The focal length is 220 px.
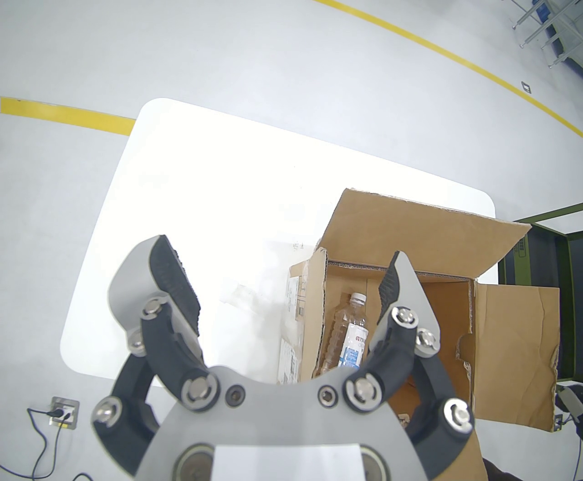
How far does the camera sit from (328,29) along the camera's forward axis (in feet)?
4.836

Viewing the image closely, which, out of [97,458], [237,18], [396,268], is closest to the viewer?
[396,268]

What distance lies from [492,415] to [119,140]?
1603 millimetres

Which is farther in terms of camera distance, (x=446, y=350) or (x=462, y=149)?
(x=462, y=149)

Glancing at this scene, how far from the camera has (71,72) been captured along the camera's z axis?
3.471 feet

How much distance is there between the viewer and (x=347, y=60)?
145.5 centimetres

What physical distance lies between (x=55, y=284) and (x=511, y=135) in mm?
3273

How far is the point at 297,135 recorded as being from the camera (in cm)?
53.7

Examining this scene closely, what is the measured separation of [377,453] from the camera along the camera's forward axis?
1.89 inches

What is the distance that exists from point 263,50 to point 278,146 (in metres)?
1.282

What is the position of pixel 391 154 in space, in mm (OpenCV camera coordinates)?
(702, -572, 1380)

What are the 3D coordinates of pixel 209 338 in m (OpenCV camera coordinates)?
(-0.143, 0.186, 0.417)

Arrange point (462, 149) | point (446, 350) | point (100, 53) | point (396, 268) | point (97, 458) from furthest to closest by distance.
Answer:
point (462, 149) → point (100, 53) → point (97, 458) → point (446, 350) → point (396, 268)

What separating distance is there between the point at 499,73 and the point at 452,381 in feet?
9.968

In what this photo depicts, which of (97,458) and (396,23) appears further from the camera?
(396,23)

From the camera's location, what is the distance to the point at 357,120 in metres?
1.374

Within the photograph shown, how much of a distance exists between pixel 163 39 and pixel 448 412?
1.861 meters

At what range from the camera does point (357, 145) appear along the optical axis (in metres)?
1.337

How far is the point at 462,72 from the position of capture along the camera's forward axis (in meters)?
1.720

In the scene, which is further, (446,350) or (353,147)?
(353,147)

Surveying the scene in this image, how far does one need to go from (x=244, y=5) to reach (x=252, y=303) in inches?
77.95

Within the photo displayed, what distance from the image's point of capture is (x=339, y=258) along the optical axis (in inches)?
12.46

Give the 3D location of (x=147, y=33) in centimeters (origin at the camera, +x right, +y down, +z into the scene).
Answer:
(-81.3, -125.1, 118.6)
